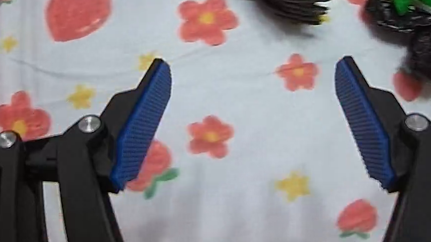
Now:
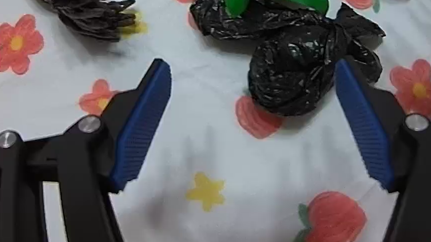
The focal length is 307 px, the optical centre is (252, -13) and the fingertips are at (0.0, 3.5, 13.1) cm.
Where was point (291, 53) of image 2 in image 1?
out of view
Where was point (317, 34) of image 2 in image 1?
out of view
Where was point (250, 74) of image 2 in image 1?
[406, 56]
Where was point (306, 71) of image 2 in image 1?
out of view
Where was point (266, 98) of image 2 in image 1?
[418, 71]
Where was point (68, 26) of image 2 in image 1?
[268, 8]
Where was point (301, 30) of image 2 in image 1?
out of view
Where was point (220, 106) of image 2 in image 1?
[385, 76]
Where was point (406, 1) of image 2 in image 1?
out of view
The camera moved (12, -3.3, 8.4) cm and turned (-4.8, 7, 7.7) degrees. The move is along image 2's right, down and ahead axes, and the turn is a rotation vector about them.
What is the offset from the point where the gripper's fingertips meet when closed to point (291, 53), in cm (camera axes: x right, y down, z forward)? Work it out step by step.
In image 1: out of view, so can't triangulate
Depth ≈ 17.2 cm
Right of the camera = (x - centre x) * depth / focal length = (291 - 252) * 17.2 / 307 = 2.2 cm
Down from the camera = (y - centre y) * depth / focal length = (53 - (-13)) * 17.2 / 307 = 3.7 cm
From the fingertips = (right, down, depth) - fingertips = (2.2, 3.7, 17.2) - (0.0, 3.5, 13.1) = (2.2, 0.2, 4.1) cm
Would closing now pinch that exact spot? no
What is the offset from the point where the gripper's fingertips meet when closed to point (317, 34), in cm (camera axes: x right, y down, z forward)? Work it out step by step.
In image 1: out of view, so can't triangulate
Depth ≈ 17.8 cm
Right of the camera = (x - centre x) * depth / focal length = (317 - 252) * 17.8 / 307 = 3.8 cm
Down from the camera = (y - centre y) * depth / focal length = (34 - (-13)) * 17.8 / 307 = 2.7 cm
From the fingertips = (right, down, depth) - fingertips = (3.8, 2.7, 17.8) - (0.0, 3.5, 13.1) = (3.8, -0.8, 4.7) cm
Would closing now pinch that exact spot? no
